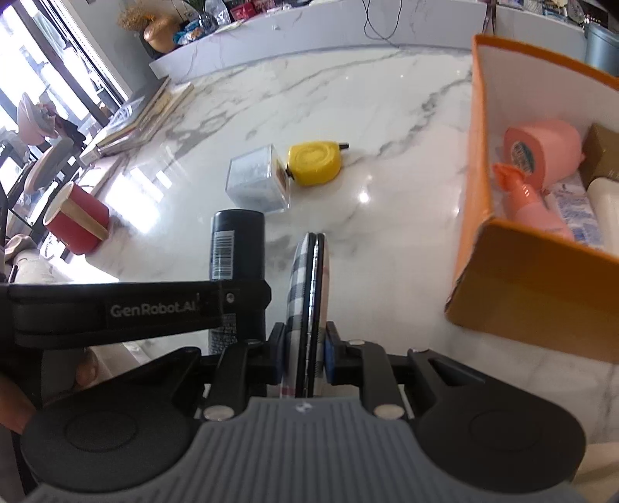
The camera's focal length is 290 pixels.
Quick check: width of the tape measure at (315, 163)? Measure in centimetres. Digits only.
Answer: 5.2
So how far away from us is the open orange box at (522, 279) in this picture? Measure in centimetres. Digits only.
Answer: 9.6
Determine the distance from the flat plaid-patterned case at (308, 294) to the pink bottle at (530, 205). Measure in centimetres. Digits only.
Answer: 17.3
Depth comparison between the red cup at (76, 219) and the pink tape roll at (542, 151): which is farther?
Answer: red cup
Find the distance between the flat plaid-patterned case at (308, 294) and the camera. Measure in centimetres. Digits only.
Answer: 12.6
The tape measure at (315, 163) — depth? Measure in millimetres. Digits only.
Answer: 259
